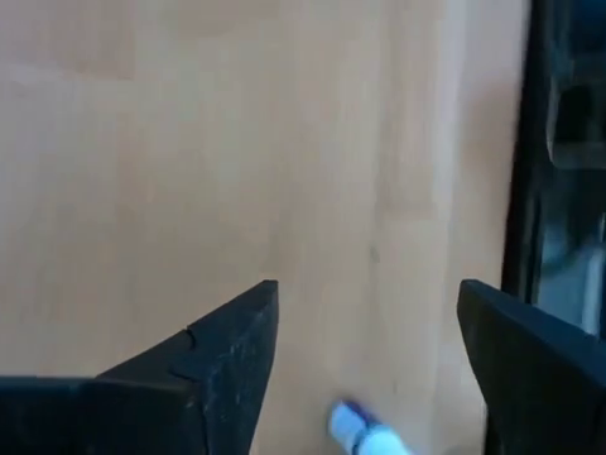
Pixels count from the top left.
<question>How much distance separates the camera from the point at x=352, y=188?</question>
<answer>about 17.4 cm</answer>
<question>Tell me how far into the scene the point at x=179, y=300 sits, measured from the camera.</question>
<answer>about 14.4 cm</answer>
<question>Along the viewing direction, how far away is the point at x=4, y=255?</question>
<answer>about 12.0 cm</answer>
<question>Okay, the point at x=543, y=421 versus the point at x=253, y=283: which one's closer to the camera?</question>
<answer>the point at x=543, y=421</answer>
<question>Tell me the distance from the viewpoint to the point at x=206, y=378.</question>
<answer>about 6.2 cm</answer>
